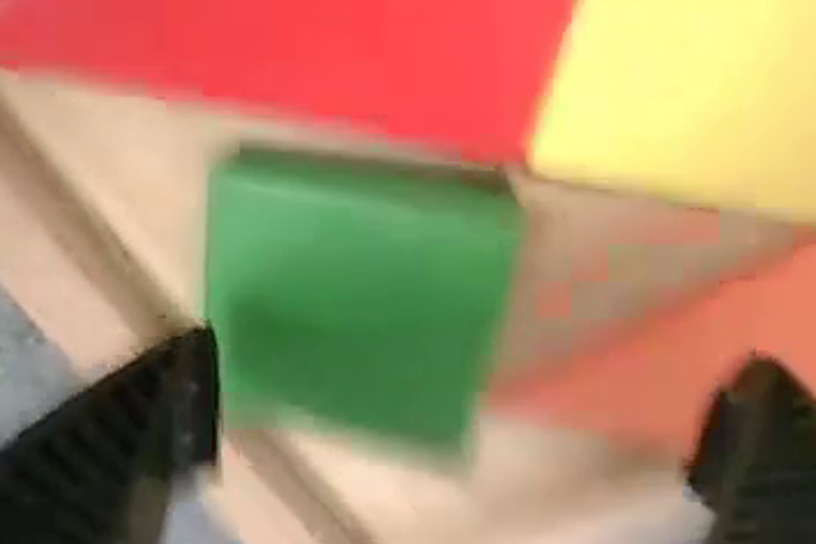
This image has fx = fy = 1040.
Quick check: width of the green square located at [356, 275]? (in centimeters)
3.7 cm

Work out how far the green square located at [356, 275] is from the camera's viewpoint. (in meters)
0.129 m

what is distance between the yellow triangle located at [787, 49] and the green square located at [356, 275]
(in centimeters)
5.6 cm

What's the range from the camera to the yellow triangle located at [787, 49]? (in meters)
0.119 m

